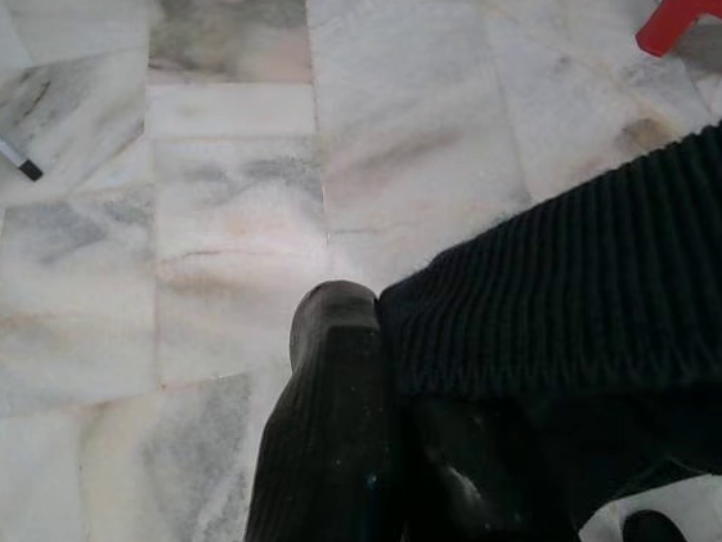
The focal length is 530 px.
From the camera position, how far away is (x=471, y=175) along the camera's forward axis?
832 mm

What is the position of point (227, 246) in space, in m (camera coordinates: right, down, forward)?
(-0.207, -0.037, 0.800)

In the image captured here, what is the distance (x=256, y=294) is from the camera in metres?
0.770

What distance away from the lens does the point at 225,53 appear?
944 millimetres

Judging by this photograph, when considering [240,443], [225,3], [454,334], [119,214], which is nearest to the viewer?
[454,334]

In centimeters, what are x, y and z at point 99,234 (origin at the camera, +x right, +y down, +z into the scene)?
(-41.8, -5.7, 81.8)

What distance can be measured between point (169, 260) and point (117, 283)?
0.085 metres

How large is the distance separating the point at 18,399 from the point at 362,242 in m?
0.549

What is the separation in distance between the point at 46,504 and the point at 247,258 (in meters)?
0.428

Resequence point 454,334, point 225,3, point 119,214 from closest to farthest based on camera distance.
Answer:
point 454,334 → point 119,214 → point 225,3

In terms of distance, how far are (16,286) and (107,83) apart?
39.9 centimetres

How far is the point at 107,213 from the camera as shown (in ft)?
2.728

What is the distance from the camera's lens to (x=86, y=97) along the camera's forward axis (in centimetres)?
92.2

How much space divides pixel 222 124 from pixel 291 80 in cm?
14.6

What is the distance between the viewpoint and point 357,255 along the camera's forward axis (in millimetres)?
786

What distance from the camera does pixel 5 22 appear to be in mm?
1004

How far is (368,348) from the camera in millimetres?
65

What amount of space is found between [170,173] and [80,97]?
0.254 metres

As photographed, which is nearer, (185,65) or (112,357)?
(112,357)

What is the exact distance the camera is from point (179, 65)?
939mm

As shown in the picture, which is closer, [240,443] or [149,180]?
[240,443]

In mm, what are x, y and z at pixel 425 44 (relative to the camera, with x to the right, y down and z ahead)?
(114, -404, 932)

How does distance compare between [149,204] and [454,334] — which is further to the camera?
[149,204]
